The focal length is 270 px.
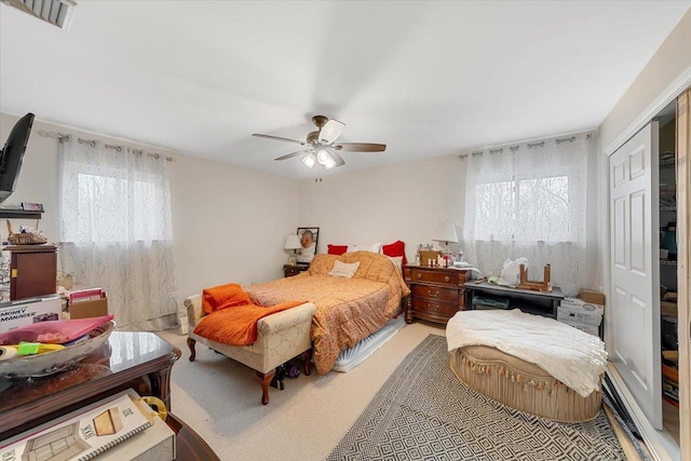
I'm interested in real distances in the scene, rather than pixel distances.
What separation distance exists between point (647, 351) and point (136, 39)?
3812 millimetres

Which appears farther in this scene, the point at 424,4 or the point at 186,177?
the point at 186,177

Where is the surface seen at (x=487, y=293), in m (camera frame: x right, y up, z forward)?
(1.74, -0.77, 3.26)

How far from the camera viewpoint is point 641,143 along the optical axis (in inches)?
74.0

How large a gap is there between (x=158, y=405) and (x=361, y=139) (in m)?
2.99

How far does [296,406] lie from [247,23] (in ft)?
8.36

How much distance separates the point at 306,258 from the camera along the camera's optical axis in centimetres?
522

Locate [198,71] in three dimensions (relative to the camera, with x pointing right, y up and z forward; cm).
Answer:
(-105, 113, 188)

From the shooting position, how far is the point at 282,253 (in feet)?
17.3

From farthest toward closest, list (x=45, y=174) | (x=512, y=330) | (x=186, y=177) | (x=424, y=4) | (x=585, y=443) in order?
(x=186, y=177) → (x=45, y=174) → (x=512, y=330) → (x=585, y=443) → (x=424, y=4)

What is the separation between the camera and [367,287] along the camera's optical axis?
3297mm

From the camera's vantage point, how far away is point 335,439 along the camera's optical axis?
1688 millimetres

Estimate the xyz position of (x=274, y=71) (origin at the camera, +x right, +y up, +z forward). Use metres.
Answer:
(-0.50, 1.12, 1.87)

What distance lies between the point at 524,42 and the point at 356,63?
1011mm

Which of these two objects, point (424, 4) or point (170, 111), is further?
point (170, 111)

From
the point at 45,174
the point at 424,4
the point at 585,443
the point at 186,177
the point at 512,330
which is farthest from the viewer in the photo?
the point at 186,177

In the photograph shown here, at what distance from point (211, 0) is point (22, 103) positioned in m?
2.38

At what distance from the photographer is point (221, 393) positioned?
2154 mm

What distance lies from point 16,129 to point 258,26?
3.92 ft

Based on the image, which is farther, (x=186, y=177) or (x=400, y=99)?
(x=186, y=177)

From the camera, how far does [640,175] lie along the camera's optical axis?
1897 mm

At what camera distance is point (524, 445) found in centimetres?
163

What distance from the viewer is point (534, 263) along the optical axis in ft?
10.6
